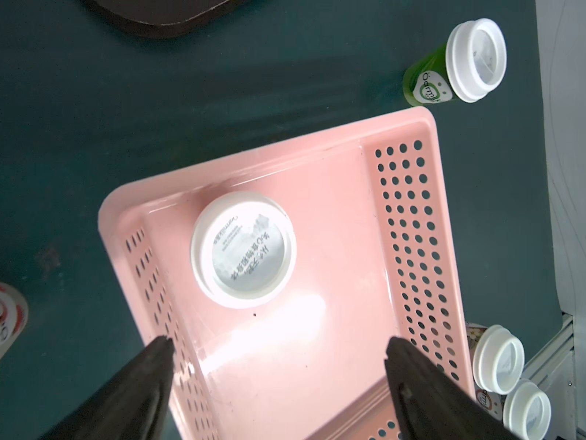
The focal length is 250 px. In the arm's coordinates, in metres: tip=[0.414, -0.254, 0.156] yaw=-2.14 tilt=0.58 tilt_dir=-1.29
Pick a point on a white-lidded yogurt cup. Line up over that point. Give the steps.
White-lidded yogurt cup: at (244, 245)
Spot straight below the gripper: (241, 296)
Offset right in the picture ≈ 0.004 m
Offset up in the picture ≈ 0.029 m
Picture right, in the arm's axes = (cos(yaw), sin(yaw)) = (cos(-2.14), sin(-2.14)) = (-0.539, -0.842)
Picture up, in the arm's axes = (-sin(yaw), cos(yaw)) = (0.842, -0.539)
Move = offset right × picture right + offset up × picture up = 0.004 × (-0.539, -0.842) + 0.029 × (0.842, -0.539) = (0.022, -0.019) m
Goal = tip + move = (0.414, -0.254) + (0.022, -0.019) = (0.436, -0.273) m
Distance to move = √(0.022² + (-0.019)²) = 0.029 m
Already lined up (within 0.02 m)? 0.029 ≥ 0.02, so no
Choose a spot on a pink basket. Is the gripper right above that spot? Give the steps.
Pink basket: at (281, 369)
Spot straight below the gripper: (241, 296)
Offset right in the picture ≈ 0.061 m
Offset up in the picture ≈ -0.107 m
Picture right, in the arm's axes = (cos(yaw), sin(yaw)) = (cos(-2.14), sin(-2.14)) = (-0.539, -0.842)
Picture up, in the arm's axes = (-sin(yaw), cos(yaw)) = (0.842, -0.539)
Move = offset right × picture right + offset up × picture up = 0.061 × (-0.539, -0.842) + (-0.107) × (0.842, -0.539) = (-0.123, 0.006) m
Goal = tip + move = (0.414, -0.254) + (-0.123, 0.006) = (0.291, -0.248) m
Distance to move = √((-0.123)² + 0.006²) = 0.123 m
Lined up (within 0.02 m)? 0.123 ≥ 0.02, so no
